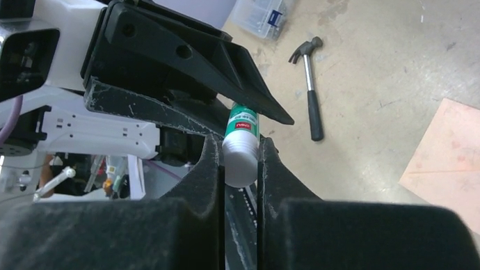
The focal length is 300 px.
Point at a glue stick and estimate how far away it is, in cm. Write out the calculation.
Location: (241, 135)
Endpoints: (222, 144), (258, 146)
Size in pixels = √((258 − 222)² + (146 − 144)²) = 36 px
Physical size ≈ 1.6 cm
Distance = focal length × physical size / size in pixels = 300 × 1.6 / 36 = 13.3 cm
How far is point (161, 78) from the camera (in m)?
0.215
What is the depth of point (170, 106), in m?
0.196
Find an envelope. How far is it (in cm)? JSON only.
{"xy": [471, 168], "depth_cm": 30.6}
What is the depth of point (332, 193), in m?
0.434
